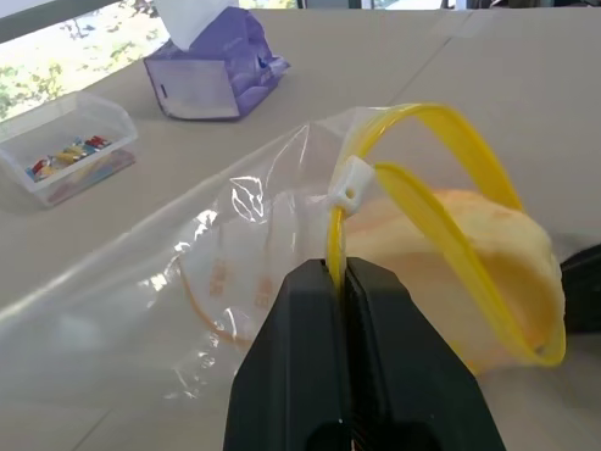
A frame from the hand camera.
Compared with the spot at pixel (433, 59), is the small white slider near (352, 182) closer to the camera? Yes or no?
Yes.
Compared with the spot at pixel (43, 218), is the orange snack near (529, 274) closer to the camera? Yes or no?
Yes.
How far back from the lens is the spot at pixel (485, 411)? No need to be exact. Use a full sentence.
The range from the camera to the spot at pixel (485, 411) is 6 centimetres.
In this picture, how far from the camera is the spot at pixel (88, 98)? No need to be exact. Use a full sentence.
The camera sees the spot at pixel (88, 98) at a depth of 41 centimetres.
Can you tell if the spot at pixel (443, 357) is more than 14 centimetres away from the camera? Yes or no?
No.
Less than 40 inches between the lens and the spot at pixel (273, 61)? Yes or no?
Yes.
